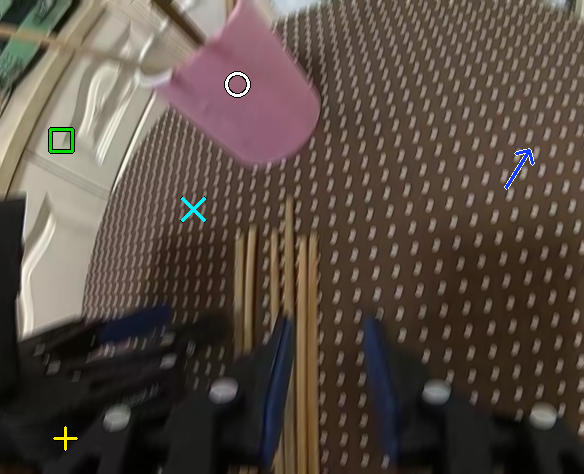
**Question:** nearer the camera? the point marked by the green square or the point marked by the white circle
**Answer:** The point marked by the white circle

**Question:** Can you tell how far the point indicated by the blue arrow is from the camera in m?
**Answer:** 0.162 m

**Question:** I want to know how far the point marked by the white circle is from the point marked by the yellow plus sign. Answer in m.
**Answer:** 0.181 m

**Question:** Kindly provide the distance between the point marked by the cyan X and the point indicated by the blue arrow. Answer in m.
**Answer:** 0.235 m

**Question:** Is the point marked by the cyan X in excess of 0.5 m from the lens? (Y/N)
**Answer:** N

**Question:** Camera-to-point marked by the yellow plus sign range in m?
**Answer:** 0.091 m

